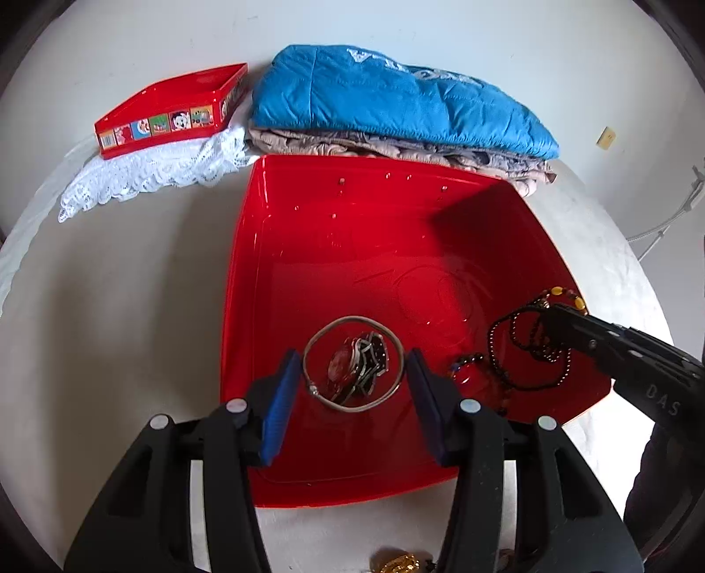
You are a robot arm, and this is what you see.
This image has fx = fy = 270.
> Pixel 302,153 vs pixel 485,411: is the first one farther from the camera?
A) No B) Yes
B
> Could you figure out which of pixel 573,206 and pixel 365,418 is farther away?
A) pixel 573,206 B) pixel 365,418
A
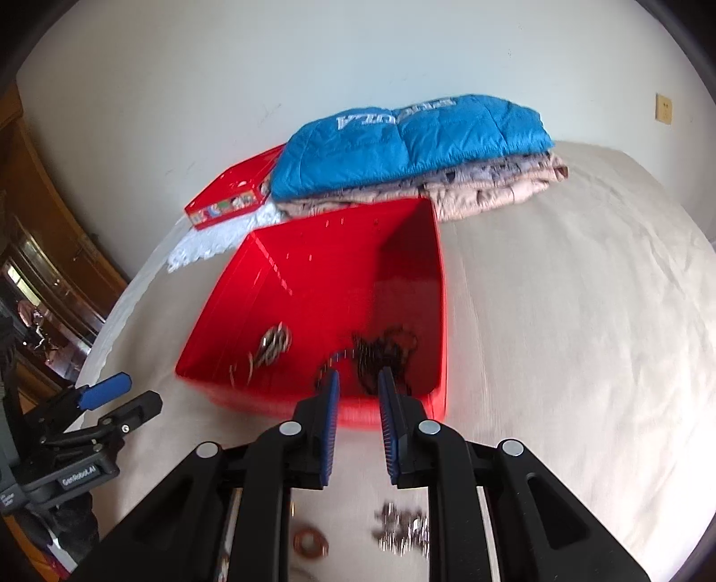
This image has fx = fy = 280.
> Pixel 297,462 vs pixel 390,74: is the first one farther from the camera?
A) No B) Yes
A
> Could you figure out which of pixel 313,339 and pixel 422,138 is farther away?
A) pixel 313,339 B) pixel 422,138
B
